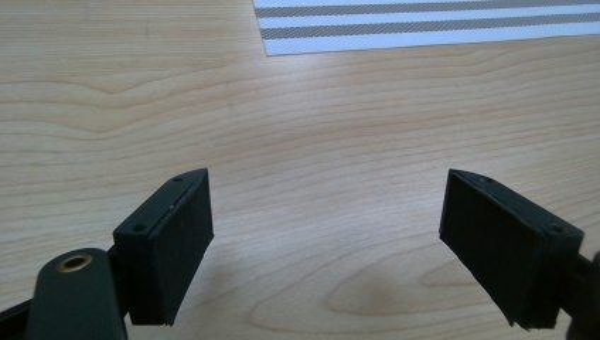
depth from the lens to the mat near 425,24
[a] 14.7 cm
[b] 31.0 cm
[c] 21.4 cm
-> c
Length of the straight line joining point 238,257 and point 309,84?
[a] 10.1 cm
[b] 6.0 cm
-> a
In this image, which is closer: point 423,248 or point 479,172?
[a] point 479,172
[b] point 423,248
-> b
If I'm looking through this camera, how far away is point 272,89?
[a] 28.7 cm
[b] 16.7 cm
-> b
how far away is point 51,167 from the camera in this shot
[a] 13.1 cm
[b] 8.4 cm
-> a
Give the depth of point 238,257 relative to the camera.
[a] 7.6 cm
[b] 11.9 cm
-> b
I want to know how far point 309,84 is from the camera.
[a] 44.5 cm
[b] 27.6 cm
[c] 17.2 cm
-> c
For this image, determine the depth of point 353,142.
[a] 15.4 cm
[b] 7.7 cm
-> a
